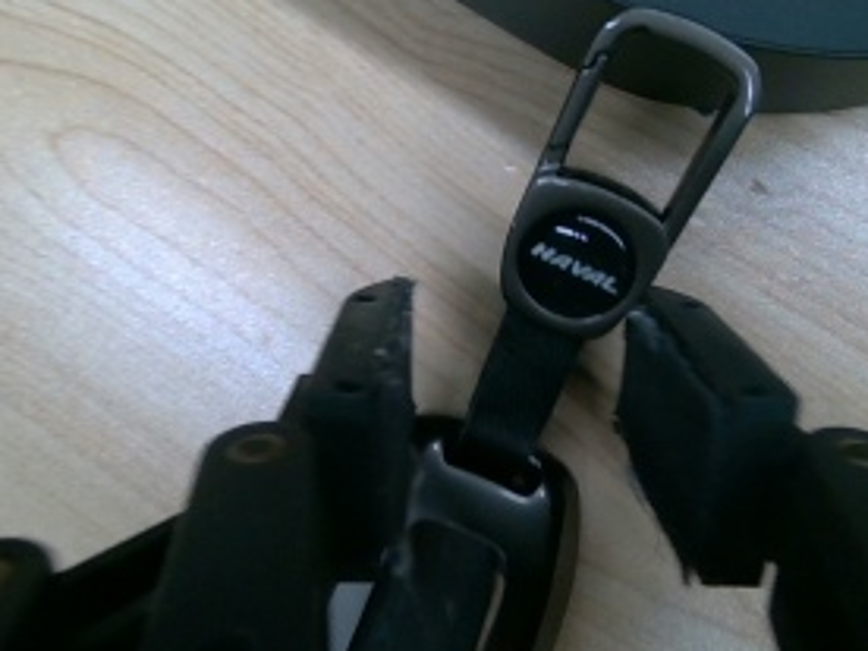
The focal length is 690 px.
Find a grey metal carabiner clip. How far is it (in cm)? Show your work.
Pixel: (592, 237)
Endpoints: (535, 319), (700, 30)
Size in the image = √((700 − 535)² + (319 − 30)²) = 333 px
True size ≈ 4.1 cm
Depth = focal length × true size / size in the image = 690 × 4.1 / 333 = 8.5 cm
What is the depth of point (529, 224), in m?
0.090
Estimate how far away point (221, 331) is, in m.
0.121
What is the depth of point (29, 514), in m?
0.124
